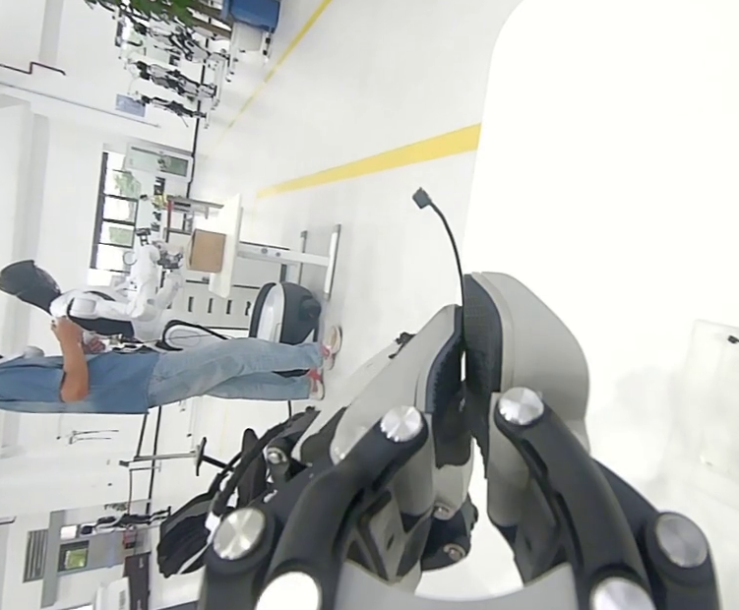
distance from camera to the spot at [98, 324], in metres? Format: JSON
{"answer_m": 2.600}
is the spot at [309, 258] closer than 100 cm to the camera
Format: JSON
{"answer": false}
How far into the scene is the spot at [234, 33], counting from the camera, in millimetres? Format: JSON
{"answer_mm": 5211}
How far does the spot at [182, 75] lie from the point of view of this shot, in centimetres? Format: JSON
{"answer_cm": 576.6}
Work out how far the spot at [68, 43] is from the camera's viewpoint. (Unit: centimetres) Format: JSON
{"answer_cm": 575.9}
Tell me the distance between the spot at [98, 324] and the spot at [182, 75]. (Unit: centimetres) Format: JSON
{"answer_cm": 431.8}
